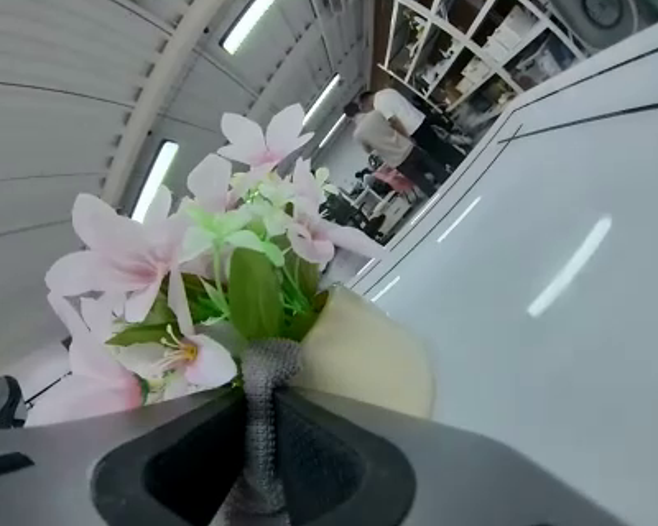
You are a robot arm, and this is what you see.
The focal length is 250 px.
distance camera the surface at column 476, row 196 I'd estimate 11.5 in.
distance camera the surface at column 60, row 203 I'd estimate 56.9 in.
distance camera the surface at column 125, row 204 I'd estimate 93.3 in.
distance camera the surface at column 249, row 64 I'd estimate 103.1 in.
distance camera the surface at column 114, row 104 I'd estimate 55.0 in.
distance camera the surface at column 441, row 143 I'd estimate 123.8 in.
